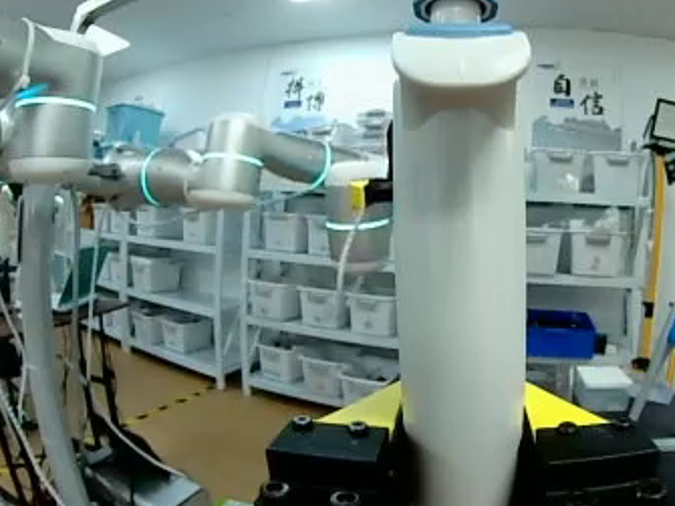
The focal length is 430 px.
| pixel (180,259) vs pixel (339,71) nearer camera | pixel (339,71) |
| pixel (490,422) vs pixel (275,218) farther | pixel (275,218) |
| 3D distance between pixel (262,386) and pixel (339,71) (m) | 2.30 |
